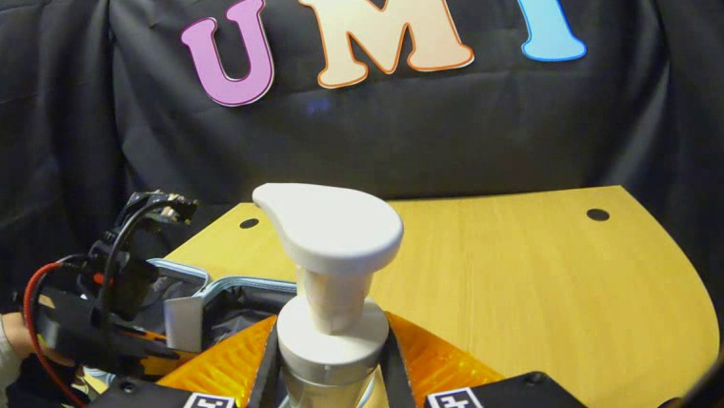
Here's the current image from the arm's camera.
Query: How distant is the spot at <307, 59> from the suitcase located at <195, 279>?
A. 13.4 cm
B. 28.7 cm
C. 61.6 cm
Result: C
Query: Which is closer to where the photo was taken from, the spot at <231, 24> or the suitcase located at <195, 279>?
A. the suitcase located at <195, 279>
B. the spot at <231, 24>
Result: A
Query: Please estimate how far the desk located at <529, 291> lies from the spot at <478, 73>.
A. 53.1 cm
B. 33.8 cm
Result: A
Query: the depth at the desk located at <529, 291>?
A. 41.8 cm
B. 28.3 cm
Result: A
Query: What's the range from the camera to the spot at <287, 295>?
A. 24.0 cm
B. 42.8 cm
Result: B
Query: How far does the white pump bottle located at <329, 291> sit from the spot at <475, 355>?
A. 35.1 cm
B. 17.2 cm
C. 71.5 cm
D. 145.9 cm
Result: A
